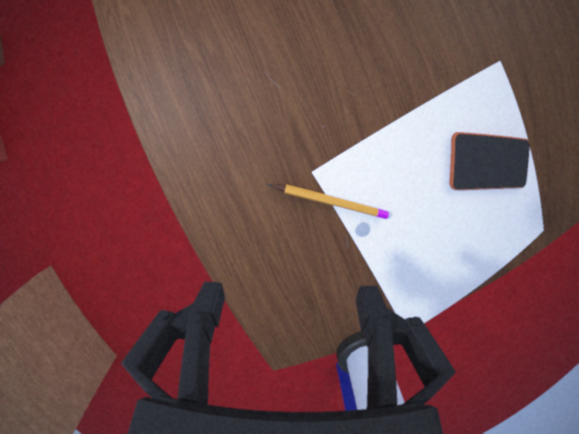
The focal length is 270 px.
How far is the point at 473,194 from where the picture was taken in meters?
0.32

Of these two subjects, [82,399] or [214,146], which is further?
[82,399]

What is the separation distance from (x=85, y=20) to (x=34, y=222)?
123.4 centimetres

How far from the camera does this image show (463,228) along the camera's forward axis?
331 millimetres

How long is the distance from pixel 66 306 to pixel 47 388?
570mm

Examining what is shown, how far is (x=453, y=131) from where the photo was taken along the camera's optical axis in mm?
288

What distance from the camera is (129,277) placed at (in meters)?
1.30

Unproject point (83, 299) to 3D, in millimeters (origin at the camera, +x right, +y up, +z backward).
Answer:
(-1344, -540, -1365)

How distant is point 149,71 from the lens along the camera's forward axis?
25.9 centimetres

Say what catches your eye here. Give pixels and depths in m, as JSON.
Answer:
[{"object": "phone", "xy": [488, 162], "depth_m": 0.292}, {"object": "coin", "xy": [362, 230], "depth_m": 0.325}, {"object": "pencil", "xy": [331, 200], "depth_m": 0.304}]

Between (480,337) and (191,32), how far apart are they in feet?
7.62

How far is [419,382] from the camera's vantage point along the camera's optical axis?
5.504ft

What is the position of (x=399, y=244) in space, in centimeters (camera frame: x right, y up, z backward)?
(14.4, -3.6, -33.5)

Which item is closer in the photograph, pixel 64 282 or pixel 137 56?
pixel 137 56

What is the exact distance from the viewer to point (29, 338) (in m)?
0.91

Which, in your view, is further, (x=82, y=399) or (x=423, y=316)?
(x=82, y=399)

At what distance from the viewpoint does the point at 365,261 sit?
34.3 centimetres

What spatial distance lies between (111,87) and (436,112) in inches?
52.07
